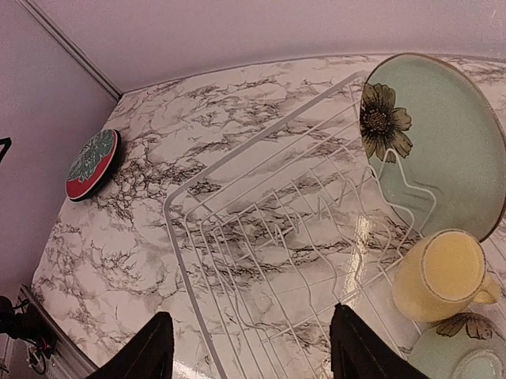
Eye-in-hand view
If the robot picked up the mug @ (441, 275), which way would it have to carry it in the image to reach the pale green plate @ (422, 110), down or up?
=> Up.
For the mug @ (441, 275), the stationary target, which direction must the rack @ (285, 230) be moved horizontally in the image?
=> Right.
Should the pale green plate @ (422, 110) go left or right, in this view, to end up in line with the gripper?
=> Left.
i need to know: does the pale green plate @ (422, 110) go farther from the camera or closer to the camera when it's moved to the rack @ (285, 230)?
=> Farther.
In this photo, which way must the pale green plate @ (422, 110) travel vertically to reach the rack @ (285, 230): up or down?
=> Down.
